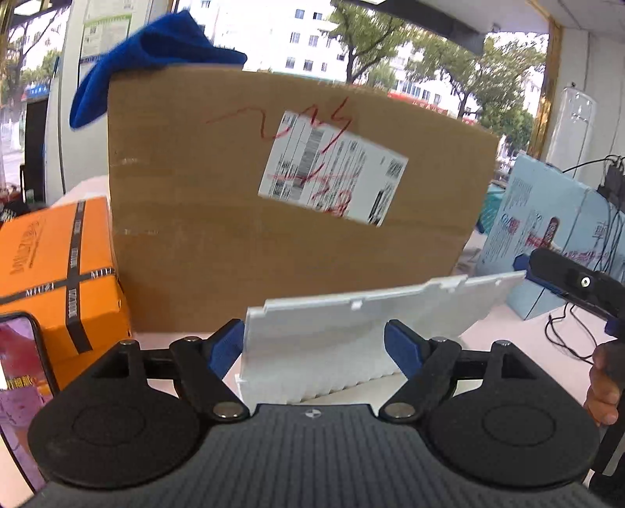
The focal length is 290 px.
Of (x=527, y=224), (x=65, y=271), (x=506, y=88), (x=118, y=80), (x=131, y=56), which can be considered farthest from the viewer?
(x=506, y=88)

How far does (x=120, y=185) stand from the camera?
207 millimetres

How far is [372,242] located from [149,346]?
280 millimetres

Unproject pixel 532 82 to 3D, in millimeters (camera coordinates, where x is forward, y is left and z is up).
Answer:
(2518, -2896, 2275)

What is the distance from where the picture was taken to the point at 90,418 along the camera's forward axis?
0.145 ft

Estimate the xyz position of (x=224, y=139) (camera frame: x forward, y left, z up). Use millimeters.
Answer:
(217, 72, 94)

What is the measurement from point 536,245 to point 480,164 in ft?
0.86

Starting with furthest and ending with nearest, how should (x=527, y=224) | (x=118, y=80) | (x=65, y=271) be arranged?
1. (x=527, y=224)
2. (x=65, y=271)
3. (x=118, y=80)

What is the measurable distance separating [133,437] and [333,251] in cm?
26.7

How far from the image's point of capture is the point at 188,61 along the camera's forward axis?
0.620 ft

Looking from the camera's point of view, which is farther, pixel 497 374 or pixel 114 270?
pixel 114 270

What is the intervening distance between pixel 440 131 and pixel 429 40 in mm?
4211

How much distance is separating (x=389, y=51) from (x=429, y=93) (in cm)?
81.4

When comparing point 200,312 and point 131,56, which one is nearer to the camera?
point 131,56

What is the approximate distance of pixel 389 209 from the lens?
11.45 inches

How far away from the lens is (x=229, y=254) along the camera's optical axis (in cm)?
27.2

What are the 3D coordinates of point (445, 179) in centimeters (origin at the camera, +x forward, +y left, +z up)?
(29.0, -14.5, 8.2)

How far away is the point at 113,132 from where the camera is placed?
0.604 feet

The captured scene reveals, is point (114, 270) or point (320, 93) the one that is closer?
point (320, 93)

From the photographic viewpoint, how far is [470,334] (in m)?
0.40

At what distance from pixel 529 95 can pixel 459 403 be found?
4.46 metres

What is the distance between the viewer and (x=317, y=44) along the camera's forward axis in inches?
119.67

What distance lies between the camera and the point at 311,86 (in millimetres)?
214
